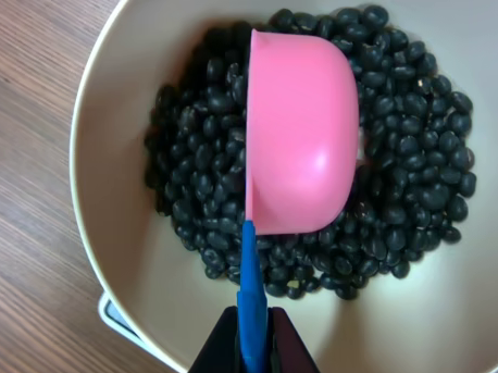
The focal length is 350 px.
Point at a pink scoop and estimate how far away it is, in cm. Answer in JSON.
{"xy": [301, 86], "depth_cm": 11.0}
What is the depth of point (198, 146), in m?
0.154
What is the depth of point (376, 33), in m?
0.151
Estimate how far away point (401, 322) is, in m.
0.151
